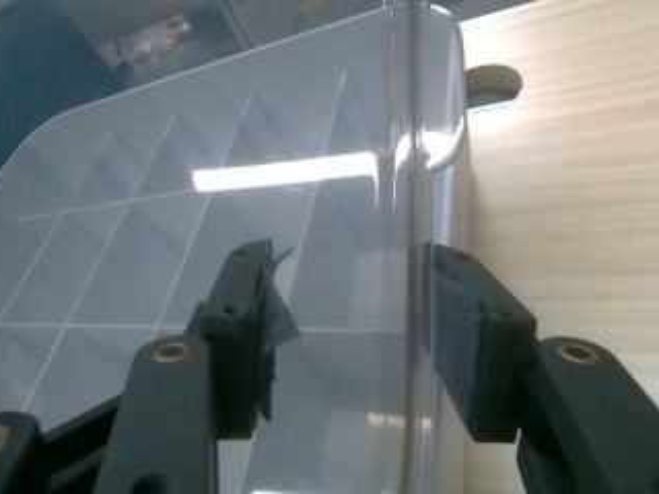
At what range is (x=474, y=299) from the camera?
0.08 meters

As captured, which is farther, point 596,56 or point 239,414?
point 596,56

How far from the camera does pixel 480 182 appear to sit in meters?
0.23

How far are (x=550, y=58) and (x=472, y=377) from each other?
250mm

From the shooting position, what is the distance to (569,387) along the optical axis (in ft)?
0.21

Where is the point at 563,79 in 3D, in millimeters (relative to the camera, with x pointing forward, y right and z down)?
(252, 128, -92)

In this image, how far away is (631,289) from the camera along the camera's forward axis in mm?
179

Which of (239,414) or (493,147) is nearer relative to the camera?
(239,414)

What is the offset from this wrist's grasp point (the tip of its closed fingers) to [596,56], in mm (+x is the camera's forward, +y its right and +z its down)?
(139, 143, -113)

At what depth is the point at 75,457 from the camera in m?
0.06

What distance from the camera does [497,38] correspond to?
29.2 cm

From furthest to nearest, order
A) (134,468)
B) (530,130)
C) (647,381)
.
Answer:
(530,130), (647,381), (134,468)

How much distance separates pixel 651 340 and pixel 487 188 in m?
0.10

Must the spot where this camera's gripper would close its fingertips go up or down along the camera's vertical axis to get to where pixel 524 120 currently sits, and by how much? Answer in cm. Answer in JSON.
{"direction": "up", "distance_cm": 7.7}

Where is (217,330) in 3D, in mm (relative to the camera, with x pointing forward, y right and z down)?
(73, -19, 14)

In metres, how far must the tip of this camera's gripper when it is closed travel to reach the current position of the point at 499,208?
0.14

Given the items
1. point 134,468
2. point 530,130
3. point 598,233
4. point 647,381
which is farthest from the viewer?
point 530,130

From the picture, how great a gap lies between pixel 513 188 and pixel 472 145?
3.9cm

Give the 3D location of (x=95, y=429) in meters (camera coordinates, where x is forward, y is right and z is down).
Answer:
(0.064, -0.035, 0.027)

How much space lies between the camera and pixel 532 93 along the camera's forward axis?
25.5cm

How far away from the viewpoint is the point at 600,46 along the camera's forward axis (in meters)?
0.25

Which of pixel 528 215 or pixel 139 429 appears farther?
pixel 528 215

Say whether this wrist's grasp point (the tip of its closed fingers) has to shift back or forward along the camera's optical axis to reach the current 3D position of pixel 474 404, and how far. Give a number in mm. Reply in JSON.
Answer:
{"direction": "back", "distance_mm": 34}

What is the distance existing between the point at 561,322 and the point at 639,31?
17.6 cm

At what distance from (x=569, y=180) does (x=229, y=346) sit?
198mm

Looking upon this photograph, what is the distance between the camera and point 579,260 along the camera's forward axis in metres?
0.19
